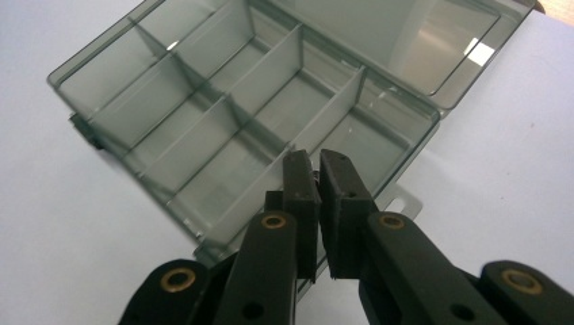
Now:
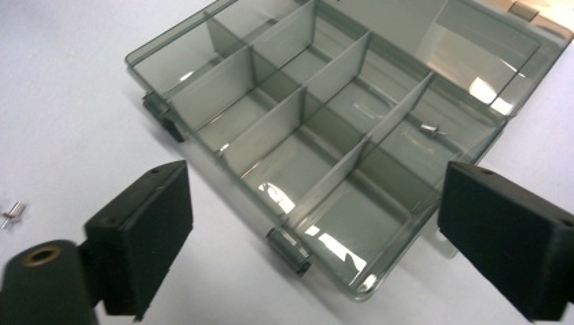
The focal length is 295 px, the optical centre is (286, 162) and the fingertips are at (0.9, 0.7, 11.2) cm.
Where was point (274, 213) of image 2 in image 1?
[193, 235]
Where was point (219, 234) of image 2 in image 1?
[162, 250]
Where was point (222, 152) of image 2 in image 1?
[144, 172]
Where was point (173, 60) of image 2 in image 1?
[113, 68]
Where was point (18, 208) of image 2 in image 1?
out of view
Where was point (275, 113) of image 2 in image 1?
[200, 124]
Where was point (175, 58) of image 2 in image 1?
[114, 66]
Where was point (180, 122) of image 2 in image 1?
[111, 140]
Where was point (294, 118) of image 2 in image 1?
[230, 124]
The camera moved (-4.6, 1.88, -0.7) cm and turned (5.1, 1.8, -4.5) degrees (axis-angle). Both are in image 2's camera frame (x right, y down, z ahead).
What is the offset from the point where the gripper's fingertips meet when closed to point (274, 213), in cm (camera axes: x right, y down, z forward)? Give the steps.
In image 1: (193, 235)
Lens distortion: small
Without the rotation = (193, 235) rotated by (-5.1, -1.8, 4.5) degrees = (173, 256)
Disparity in x = 173 − 274 = -101 px
Pixels from centre = 173 − 286 = -113 px
Depth = (focal length × move right − pixels from centre × move ahead) / disparity = (295 × (-4.6) − (-113) × (-0.7)) / (-101) = (-1357 − 79.1) / (-101) = -1436.1 / (-101) = 14.2 cm
Right of the camera = (x − centre x) × depth / focal length = (274 − 286) × 14.2 / 295 = -0.6 cm
Down from the camera = (y − centre y) × depth / focal length = (213 − 162) × 14.2 / 295 = 2.5 cm
Offset = (right, down, depth) − fingertips = (-0.6, 2.5, 14.2) − (0.9, 0.7, 11.2) = (-1.5, 1.8, 3.0) cm
If I closed now, would that point be between the fingertips? no
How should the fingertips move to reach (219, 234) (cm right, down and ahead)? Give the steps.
In image 1: (162, 250)
Lens distortion: small
Without the rotation = (162, 250) rotated by (-5.1, -1.8, 4.5) degrees = (139, 270)
Disparity in x = 139 − 219 = -80 px
Pixels from centre = 139 − 286 = -147 px
Depth = (focal length × move right − pixels from centre × move ahead) / disparity = (295 × (-4.6) − (-147) × (-0.7)) / (-80) = (-1357 − 102.9) / (-80) = -1459.9 / (-80) = 18.2 cm
Right of the camera = (x − centre x) × depth / focal length = (219 − 286) × 18.2 / 295 = -4.1 cm
Down from the camera = (y − centre y) × depth / focal length = (234 − 162) × 18.2 / 295 = 4.4 cm
Offset = (right, down, depth) − fingertips = (-4.1, 4.4, 18.2) − (0.9, 0.7, 11.2) = (-5.0, 3.7, 7.0) cm
If I closed now, would that point be between the fingertips? no
